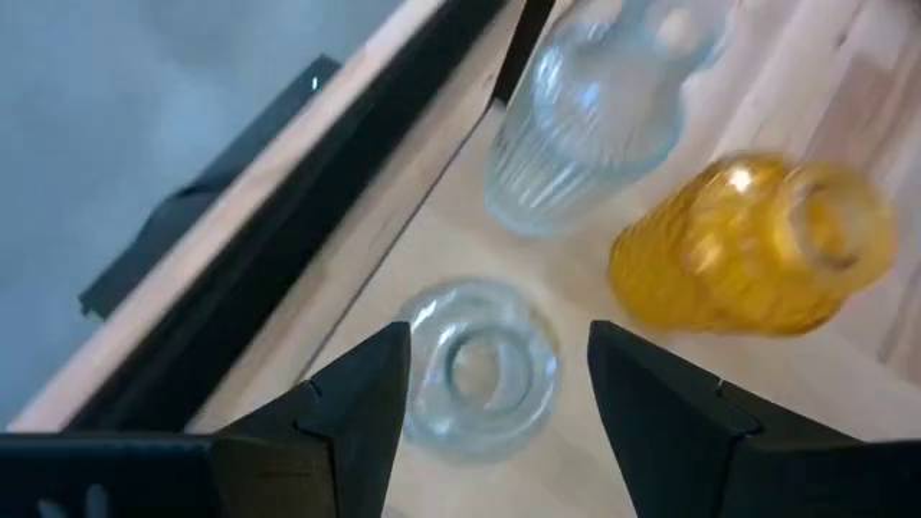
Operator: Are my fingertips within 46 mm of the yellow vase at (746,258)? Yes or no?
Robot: no
